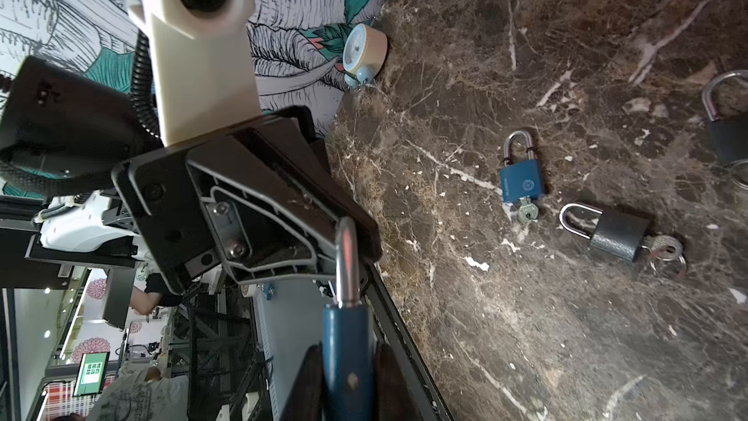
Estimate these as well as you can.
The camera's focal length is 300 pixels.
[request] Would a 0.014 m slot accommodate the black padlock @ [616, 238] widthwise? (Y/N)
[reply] N
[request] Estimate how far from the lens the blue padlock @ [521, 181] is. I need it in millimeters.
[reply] About 296 mm
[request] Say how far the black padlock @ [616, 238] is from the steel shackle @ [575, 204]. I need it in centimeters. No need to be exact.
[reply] About 4 cm
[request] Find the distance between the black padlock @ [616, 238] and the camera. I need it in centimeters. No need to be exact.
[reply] About 23 cm
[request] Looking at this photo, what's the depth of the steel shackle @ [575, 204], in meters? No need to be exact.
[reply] About 0.26 m
